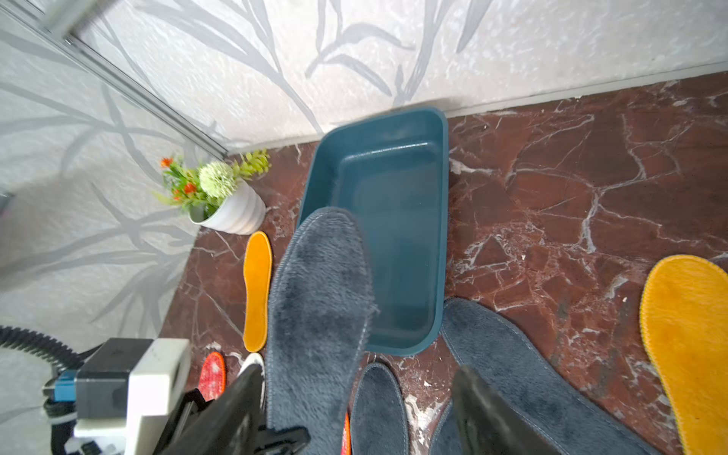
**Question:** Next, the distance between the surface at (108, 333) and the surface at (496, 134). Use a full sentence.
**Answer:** From the surface at (108, 333) to the surface at (496, 134) it is 93.2 cm.

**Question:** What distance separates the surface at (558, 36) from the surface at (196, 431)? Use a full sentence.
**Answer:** The distance from the surface at (558, 36) to the surface at (196, 431) is 52.1 cm.

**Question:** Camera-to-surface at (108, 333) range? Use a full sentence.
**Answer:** In camera coordinates, the surface at (108, 333) has a depth of 61.8 cm.

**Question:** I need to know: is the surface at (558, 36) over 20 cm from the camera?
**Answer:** yes

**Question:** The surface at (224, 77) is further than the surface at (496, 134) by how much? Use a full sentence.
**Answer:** The surface at (224, 77) is more remote from the camera than the surface at (496, 134) by 13.7 cm.

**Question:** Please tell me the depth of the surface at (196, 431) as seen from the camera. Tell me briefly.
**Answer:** The surface at (196, 431) is at a depth of 6.4 cm.

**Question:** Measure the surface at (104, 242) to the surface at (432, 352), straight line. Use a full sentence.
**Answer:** The estimated distance from the surface at (432, 352) to the surface at (104, 242) is 75.7 cm.

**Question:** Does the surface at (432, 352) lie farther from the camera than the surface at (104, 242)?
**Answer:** no

